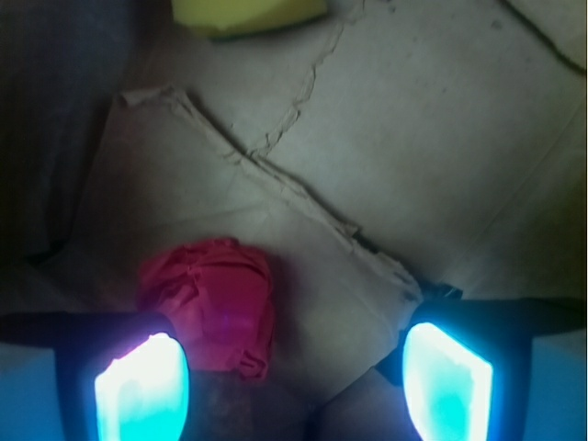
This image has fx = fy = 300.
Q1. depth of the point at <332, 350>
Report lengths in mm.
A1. It's 148 mm away.

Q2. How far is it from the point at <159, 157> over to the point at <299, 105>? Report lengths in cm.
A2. Around 7.0 cm, point to point.

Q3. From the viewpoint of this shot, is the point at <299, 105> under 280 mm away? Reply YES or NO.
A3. YES

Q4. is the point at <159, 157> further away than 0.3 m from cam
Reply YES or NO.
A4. NO

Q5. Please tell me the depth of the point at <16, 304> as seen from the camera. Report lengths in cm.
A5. The camera is 12.1 cm from the point at <16, 304>.

